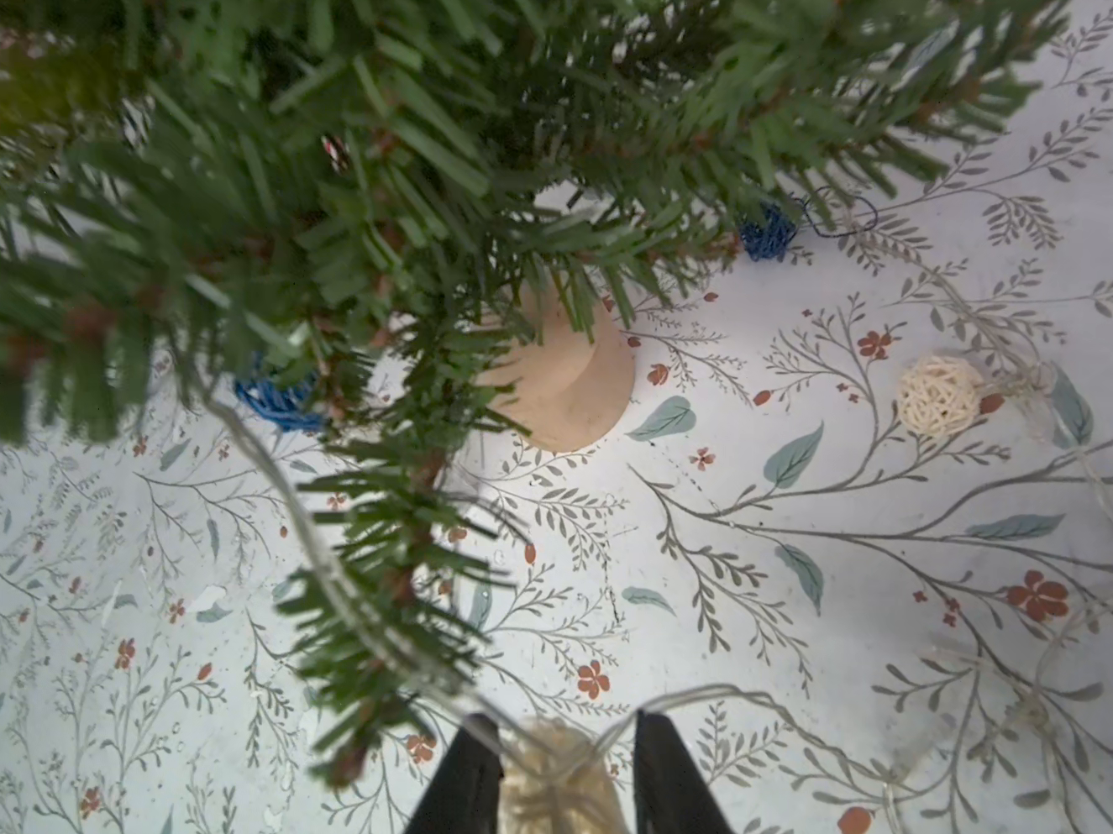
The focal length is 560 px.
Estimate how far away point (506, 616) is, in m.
0.270
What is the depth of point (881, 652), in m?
0.204
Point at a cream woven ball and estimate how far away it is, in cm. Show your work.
Pixel: (938, 387)
Opposite edges: (932, 436), (944, 356)
Size in the image = √((944 − 932)² + (436 − 356)²) = 81 px
Physical size ≈ 3.1 cm
Distance from the camera = focal length × physical size ÷ size in the image = 560 × 3.1 ÷ 81 = 21.4 cm
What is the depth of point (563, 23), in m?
0.089
